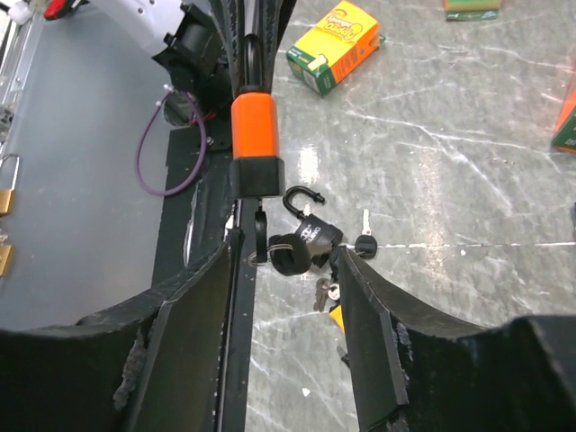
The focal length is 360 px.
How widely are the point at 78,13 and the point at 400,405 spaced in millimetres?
965

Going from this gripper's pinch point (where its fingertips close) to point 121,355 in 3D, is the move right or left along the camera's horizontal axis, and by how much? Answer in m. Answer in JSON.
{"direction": "left", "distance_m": 0.024}

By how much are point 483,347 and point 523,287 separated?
0.421 m

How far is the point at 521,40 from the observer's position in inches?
18.54

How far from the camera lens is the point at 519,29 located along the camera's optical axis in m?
0.477

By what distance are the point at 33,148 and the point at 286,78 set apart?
498 millimetres

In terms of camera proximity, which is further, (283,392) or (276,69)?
(276,69)

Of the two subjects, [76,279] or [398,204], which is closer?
[398,204]

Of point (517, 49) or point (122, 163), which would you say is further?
point (122, 163)

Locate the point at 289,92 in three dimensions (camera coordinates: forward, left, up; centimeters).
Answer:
(54.6, 0.8, 18.8)

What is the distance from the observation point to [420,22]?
0.522m

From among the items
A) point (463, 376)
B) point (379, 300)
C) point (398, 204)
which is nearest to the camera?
point (463, 376)

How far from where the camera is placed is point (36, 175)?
2.085ft

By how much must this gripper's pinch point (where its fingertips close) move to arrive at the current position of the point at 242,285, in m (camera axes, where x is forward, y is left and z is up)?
(0.327, 0.065, -0.078)

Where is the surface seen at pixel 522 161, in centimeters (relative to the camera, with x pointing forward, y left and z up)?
(42.4, -27.6, 6.4)

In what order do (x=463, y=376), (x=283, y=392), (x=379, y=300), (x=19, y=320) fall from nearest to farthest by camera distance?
(x=463, y=376) < (x=379, y=300) < (x=283, y=392) < (x=19, y=320)

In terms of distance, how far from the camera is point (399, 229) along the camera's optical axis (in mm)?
438

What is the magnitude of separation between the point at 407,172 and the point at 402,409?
0.423m

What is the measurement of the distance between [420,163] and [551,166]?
0.147 m

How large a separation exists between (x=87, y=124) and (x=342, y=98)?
0.464m

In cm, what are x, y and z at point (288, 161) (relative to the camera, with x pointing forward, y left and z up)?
(50.9, 0.9, 7.5)

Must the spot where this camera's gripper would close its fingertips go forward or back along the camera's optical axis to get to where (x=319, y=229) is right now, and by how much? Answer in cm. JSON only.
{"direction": "forward", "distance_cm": 28.9}

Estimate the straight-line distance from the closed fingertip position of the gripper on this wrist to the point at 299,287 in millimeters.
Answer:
309

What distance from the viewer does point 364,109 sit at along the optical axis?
0.502 metres

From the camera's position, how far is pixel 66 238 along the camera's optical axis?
0.570 meters

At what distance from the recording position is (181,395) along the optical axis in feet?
0.290

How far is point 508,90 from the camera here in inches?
17.93
